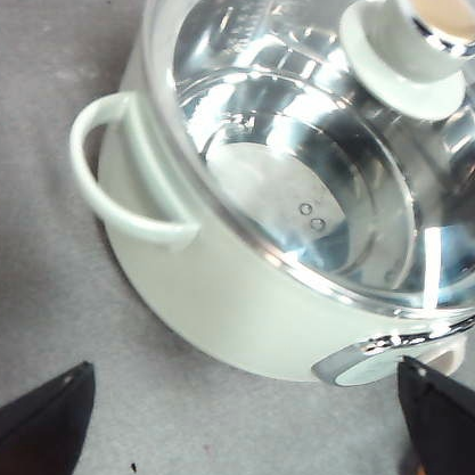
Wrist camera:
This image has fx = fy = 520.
If the photo were mistakenly rotated 180 degrees and then flipped left-to-right, which side of centre would the lid be on, left or right? Right
If I flick the pot handle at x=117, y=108 sideways toward whichever left-or-right border of the image is farthest, does it go right or left? Right
Would shoving the lid leftward bring it closer to the middle of the picture? Yes
If an ultrasonic sensor beside the lens pinged both, which echo would return last: the lid or the pot handle? The lid
